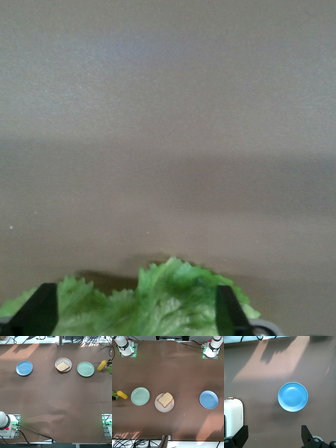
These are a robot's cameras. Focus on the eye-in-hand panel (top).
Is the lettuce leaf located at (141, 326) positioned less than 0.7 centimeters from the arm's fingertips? no
